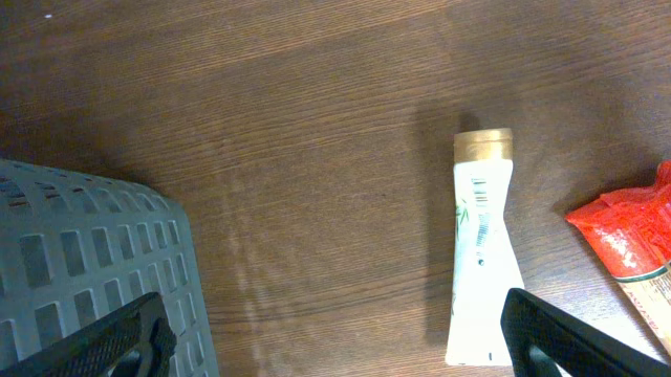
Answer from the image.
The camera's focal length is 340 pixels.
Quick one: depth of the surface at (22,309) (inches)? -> Approximately 6.3 inches.
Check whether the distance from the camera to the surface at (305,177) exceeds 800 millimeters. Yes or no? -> No.
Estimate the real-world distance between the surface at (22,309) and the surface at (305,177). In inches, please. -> Approximately 9.2 inches.
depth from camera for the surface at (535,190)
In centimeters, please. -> Approximately 32.3 centimeters.
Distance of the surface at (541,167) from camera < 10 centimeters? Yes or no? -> No.
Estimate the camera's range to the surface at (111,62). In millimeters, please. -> Approximately 376 millimeters.
